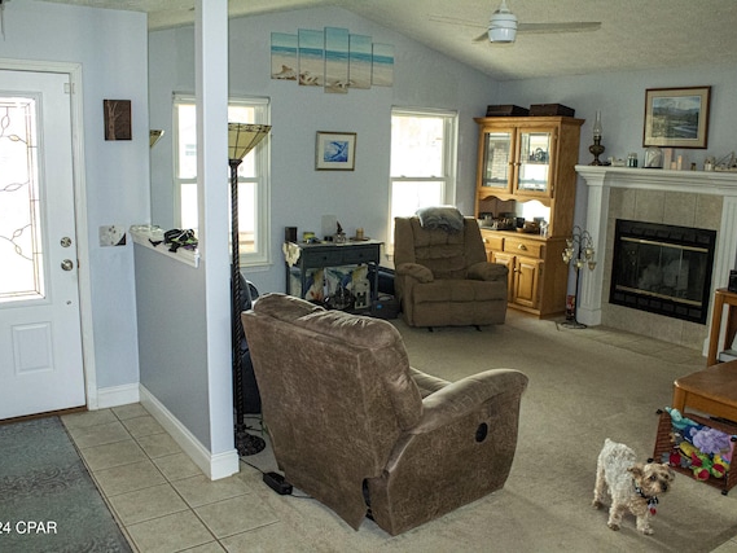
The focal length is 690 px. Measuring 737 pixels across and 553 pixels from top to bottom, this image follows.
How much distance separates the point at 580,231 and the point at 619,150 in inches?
35.1

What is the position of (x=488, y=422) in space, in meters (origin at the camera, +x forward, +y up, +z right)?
(3.10, -0.66, 0.54)

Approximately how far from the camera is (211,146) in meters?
3.20

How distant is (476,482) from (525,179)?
15.0ft

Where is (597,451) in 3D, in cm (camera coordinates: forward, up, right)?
(391, -99, 130)

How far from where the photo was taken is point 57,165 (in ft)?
13.3

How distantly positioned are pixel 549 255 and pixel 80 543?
515 cm

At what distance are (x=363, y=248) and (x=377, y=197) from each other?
2.47 feet

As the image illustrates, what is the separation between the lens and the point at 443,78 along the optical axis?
7322 millimetres

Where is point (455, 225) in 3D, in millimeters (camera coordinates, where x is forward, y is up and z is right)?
(6778, 495, 851)

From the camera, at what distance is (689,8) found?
15.7ft

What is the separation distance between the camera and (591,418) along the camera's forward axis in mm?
4371

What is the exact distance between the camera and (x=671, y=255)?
20.2 ft

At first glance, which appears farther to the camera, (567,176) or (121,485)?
(567,176)

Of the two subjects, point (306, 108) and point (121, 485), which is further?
point (306, 108)

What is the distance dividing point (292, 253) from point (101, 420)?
257 cm

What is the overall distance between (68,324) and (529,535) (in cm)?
292

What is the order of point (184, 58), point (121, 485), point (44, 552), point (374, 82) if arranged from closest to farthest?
1. point (44, 552)
2. point (121, 485)
3. point (184, 58)
4. point (374, 82)

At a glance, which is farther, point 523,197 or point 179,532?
point 523,197

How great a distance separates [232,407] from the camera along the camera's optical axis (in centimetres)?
349

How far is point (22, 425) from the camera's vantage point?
4.10 m

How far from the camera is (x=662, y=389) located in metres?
4.95

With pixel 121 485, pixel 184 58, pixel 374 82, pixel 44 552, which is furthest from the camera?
pixel 374 82
